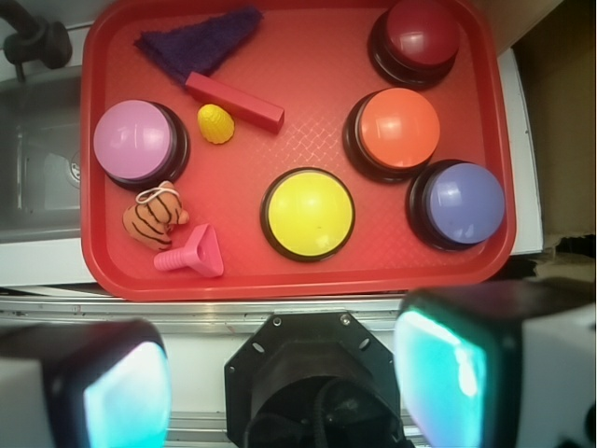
The 3D distance between point (374, 52) and point (142, 279) comes to 0.308 m.
In camera coordinates, point (165, 134) has a depth of 0.263 m.
Measured from the camera, point (142, 279) is 0.287 m away.
Measured from the camera, point (368, 98) is 0.266 m away.
The z-distance from the camera to point (374, 52) is 0.284 m.
The camera sees point (539, 15) at a depth of 0.222 m.
